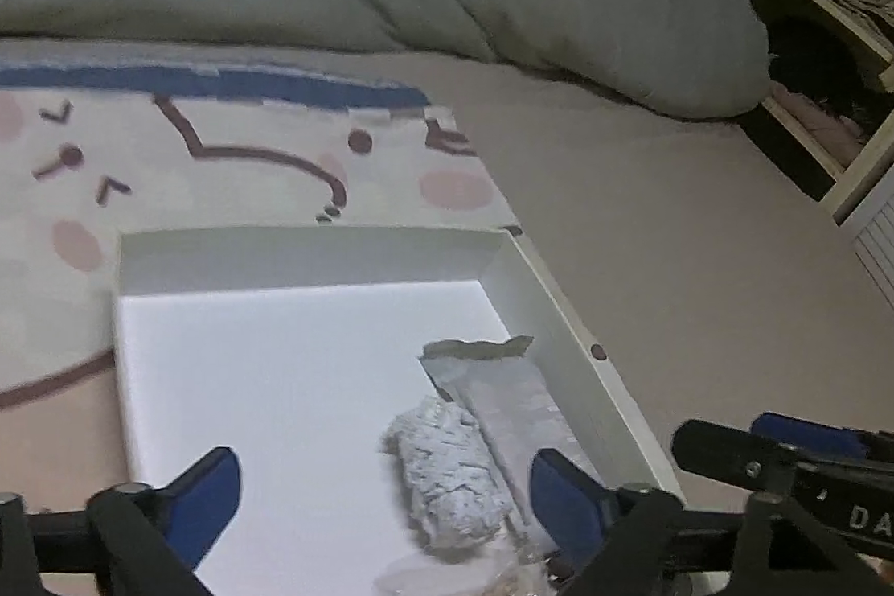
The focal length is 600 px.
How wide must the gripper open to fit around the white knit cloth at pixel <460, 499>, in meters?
~0.045 meters
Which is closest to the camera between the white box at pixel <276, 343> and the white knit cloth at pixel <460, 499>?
the white knit cloth
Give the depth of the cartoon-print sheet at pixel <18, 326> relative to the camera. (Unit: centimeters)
~30.0 centimeters
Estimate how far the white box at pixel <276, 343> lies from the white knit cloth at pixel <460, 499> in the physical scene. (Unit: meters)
~0.145 meters
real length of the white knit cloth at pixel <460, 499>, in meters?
~0.079 meters
